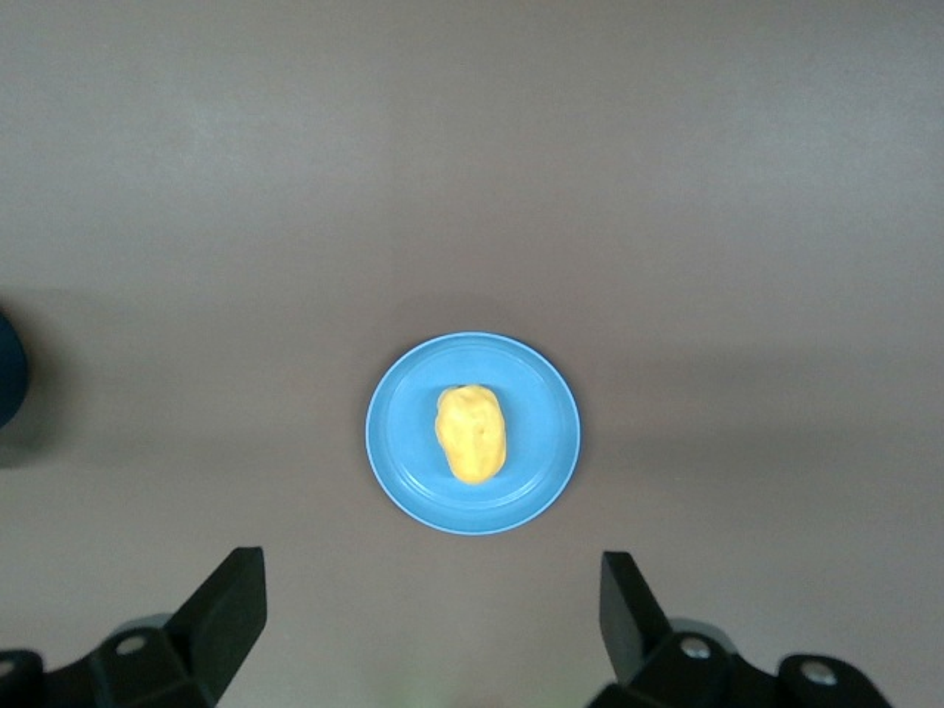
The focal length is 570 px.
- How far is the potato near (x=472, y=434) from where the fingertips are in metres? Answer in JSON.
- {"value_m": 0.329}
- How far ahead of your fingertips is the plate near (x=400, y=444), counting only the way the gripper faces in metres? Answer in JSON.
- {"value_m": 0.377}
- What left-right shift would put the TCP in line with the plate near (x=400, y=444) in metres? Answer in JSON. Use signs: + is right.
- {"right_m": -0.057}
